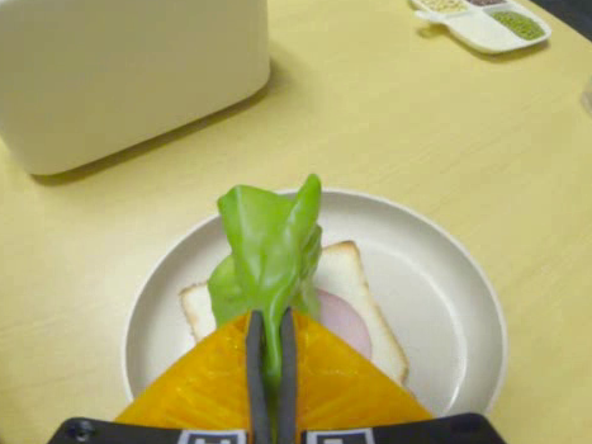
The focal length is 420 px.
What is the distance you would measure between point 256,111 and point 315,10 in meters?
0.188

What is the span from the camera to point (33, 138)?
8.92 inches

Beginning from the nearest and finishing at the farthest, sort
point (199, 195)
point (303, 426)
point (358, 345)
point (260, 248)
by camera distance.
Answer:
point (303, 426) < point (260, 248) < point (358, 345) < point (199, 195)

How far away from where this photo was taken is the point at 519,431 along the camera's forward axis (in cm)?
19.9

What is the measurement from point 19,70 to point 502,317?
31.1 centimetres

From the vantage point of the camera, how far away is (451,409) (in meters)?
0.200

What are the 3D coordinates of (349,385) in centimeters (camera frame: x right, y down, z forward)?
(1.4, 5.0, 10.1)

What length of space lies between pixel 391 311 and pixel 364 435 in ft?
0.533

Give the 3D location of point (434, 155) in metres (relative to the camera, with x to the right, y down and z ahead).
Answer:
(0.106, -0.056, 0.302)

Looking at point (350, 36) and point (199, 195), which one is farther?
point (350, 36)

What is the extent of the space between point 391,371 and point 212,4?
25.7 cm

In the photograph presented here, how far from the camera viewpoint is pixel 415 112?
323 millimetres

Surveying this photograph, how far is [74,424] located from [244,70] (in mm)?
273

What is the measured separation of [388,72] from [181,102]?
19.1 centimetres

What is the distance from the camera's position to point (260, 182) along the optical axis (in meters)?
0.283

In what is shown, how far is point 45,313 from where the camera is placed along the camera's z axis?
0.740 feet

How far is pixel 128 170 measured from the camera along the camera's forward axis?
28.1 cm

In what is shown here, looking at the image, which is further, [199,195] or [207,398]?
[199,195]

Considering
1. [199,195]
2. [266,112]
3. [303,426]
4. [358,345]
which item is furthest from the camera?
[266,112]

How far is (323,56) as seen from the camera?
0.354 metres

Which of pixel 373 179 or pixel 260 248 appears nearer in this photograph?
pixel 260 248

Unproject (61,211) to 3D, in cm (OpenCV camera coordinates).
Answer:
(-16.5, -0.3, 26.2)

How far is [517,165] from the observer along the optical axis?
300 millimetres
